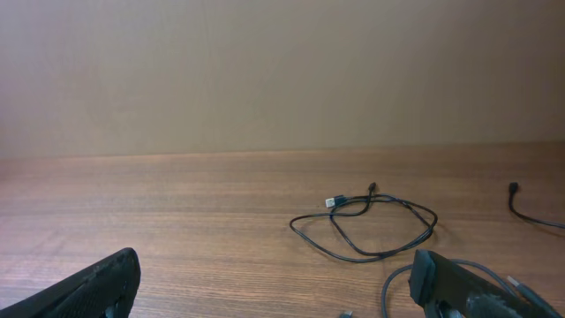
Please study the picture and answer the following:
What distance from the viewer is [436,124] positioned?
0.578 metres

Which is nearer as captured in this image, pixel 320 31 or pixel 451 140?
pixel 320 31

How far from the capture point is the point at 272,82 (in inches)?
22.91

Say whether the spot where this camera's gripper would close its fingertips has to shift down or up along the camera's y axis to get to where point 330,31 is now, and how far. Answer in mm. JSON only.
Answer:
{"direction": "up", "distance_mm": 268}

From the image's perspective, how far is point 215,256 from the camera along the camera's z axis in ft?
1.188

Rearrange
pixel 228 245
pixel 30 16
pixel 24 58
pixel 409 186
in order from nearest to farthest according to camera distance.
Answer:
1. pixel 228 245
2. pixel 409 186
3. pixel 30 16
4. pixel 24 58

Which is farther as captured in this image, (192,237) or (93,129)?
(93,129)

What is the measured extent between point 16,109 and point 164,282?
673 mm

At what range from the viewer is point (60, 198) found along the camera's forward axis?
0.540 meters

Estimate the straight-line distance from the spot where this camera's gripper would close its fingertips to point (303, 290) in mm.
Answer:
237

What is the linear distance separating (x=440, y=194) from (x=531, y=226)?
11.1 cm

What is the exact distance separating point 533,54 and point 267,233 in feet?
1.832

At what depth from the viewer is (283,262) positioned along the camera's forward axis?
34.2cm

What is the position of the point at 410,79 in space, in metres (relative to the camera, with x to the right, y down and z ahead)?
(0.249, -0.150, 0.546)

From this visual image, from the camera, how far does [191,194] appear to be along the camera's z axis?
0.506 m

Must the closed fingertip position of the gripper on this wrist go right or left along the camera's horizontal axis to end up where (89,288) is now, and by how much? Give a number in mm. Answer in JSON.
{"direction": "left", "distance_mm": 47}

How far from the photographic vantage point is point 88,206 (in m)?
0.503

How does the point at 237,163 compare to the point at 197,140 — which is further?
the point at 197,140

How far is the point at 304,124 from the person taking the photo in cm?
61.3

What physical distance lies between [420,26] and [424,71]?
8.0 centimetres

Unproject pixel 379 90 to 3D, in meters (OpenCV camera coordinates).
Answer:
(0.195, -0.133, 0.562)

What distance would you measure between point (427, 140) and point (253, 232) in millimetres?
421

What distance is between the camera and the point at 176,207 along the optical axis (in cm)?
47.5

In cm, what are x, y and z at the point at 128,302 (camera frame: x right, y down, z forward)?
(-4.7, 4.5, 8.8)

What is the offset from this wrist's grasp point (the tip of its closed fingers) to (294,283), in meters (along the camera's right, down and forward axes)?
(0.016, 0.103, 0.218)

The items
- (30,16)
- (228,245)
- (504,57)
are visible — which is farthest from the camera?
(30,16)

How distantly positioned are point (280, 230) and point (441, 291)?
32.3 centimetres
